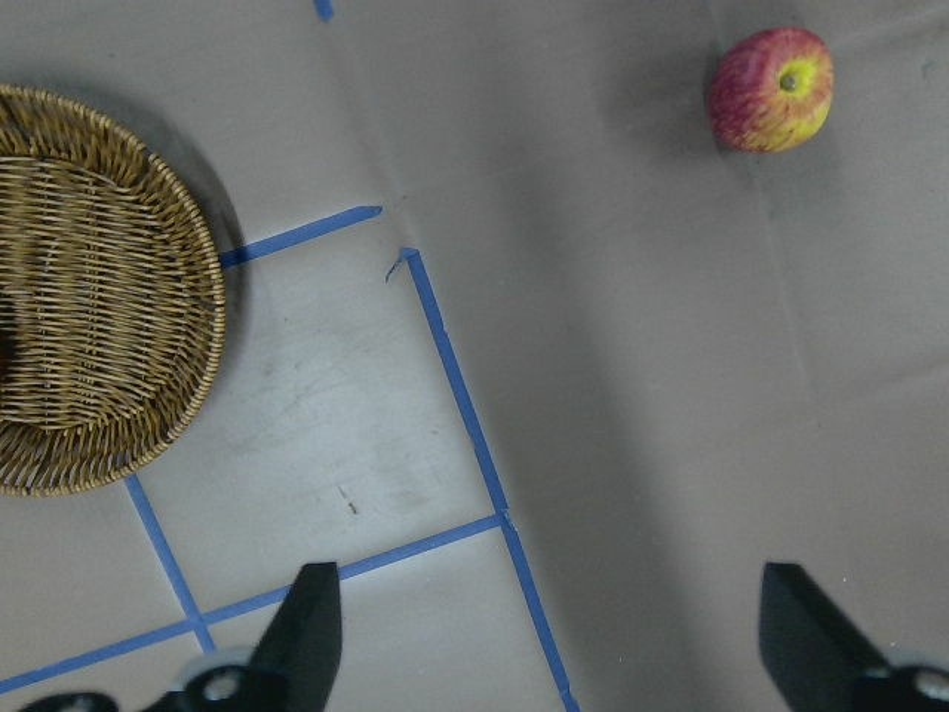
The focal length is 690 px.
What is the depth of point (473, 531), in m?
0.492
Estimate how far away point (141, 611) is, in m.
0.489
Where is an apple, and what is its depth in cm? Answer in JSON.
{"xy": [773, 82], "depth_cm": 38.8}
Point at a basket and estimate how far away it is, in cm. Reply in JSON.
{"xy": [110, 267], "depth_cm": 43.8}
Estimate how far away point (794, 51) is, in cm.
38.3
